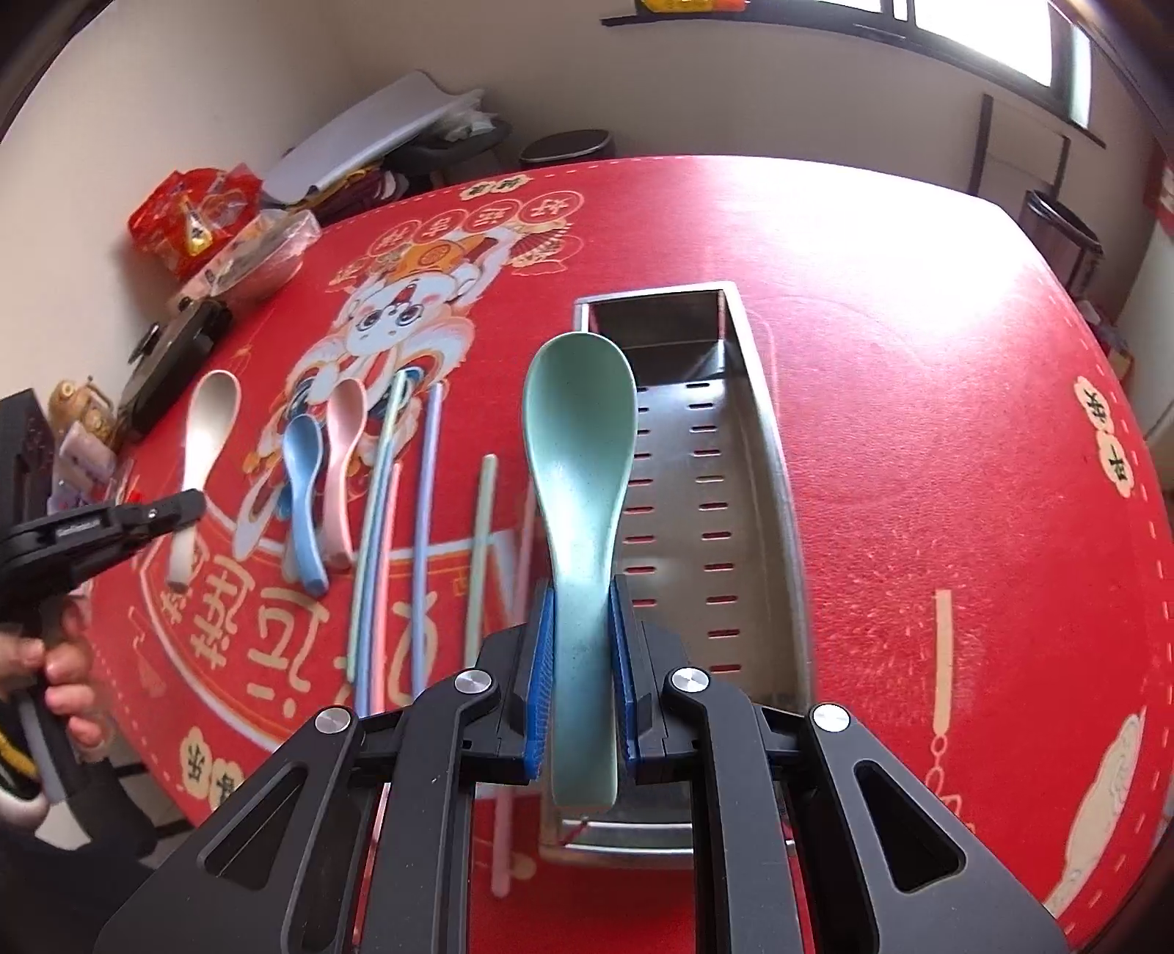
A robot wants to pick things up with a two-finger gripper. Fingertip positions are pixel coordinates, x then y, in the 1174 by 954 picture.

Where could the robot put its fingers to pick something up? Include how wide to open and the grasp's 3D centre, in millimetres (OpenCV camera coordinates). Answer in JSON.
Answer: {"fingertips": [[288, 510], [381, 439]], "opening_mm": 89, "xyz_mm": [-172, -8, 283]}

